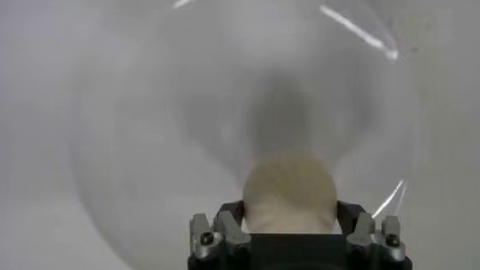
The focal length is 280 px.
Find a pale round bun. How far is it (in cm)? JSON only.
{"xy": [289, 190], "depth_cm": 22.0}
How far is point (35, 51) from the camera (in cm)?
24.9
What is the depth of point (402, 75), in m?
0.278
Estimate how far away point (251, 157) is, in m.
0.268
